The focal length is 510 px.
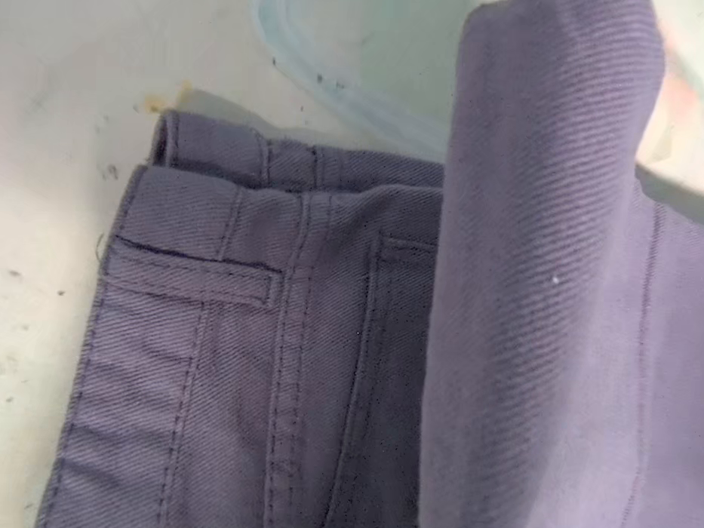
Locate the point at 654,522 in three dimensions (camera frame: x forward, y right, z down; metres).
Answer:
(0.229, 0.154, 0.123)

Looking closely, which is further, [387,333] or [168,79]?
[168,79]

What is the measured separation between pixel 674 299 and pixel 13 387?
29.8cm

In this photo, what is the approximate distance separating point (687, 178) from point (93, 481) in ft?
1.073

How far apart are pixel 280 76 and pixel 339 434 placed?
0.131m

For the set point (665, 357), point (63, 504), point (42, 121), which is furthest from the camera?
point (665, 357)

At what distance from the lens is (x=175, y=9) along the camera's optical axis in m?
0.204

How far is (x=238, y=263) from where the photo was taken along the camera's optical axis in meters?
0.179

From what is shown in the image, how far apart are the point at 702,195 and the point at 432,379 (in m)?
0.295

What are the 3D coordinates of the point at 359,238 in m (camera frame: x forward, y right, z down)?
(0.182, 0.005, -0.008)

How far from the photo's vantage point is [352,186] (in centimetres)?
21.1

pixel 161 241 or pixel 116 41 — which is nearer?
pixel 161 241

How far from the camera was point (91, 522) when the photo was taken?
0.168 metres

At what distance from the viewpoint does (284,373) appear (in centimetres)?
17.8

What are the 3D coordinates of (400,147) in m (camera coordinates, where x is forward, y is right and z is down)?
(0.228, 0.024, -0.048)

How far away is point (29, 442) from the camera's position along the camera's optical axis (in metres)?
0.197

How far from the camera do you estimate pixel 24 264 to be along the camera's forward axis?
195mm

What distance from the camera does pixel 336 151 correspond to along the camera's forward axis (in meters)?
0.211

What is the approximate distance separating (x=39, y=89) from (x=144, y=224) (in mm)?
57

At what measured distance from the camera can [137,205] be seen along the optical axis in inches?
7.13

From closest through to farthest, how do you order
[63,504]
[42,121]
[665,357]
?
1. [63,504]
2. [42,121]
3. [665,357]

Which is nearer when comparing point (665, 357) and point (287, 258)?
point (287, 258)

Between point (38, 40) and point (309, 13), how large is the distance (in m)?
0.090
